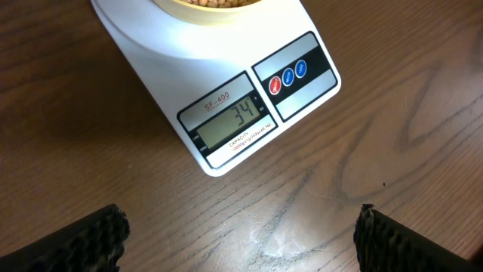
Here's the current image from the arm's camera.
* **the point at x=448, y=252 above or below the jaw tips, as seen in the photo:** below
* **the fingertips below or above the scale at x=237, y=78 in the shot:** below
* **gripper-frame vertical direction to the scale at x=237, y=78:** up
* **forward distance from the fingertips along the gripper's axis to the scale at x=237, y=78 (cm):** 13
